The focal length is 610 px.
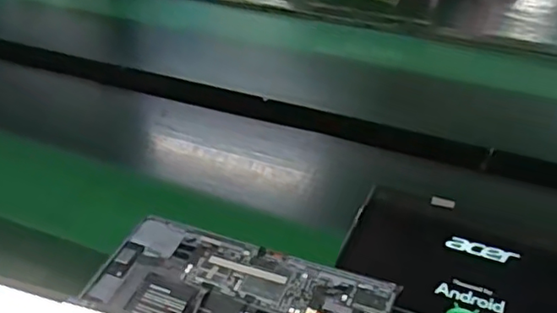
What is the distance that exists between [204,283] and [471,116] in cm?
104.8

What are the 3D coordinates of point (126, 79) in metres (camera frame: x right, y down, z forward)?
(-0.340, -0.172, 1.363)

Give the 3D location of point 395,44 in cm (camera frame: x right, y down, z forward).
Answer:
(26.6, -25.4, 137.6)

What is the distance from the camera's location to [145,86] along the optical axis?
1361 mm

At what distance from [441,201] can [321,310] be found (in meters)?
0.220

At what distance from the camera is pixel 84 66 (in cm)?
132.7

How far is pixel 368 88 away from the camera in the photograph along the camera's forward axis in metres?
1.449

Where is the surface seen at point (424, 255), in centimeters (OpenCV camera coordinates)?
(14.3, 9.7, 59.2)

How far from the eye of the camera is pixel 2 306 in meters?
0.503

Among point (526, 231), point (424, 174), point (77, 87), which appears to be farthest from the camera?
point (77, 87)

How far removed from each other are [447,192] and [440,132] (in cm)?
81.0

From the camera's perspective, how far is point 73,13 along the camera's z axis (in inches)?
50.92

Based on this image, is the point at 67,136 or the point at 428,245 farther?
the point at 67,136

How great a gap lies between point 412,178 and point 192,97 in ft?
2.462

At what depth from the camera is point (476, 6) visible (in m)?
1.283

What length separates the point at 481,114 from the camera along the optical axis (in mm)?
1418

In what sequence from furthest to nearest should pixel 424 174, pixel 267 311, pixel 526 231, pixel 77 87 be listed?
1. pixel 77 87
2. pixel 424 174
3. pixel 526 231
4. pixel 267 311

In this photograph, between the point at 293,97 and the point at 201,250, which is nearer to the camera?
the point at 201,250

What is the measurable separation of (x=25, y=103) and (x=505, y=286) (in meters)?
1.105

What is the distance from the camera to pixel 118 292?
53.6 centimetres

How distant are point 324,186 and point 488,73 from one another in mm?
804

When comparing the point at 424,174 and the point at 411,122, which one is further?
the point at 411,122

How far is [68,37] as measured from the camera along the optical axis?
4.338 feet
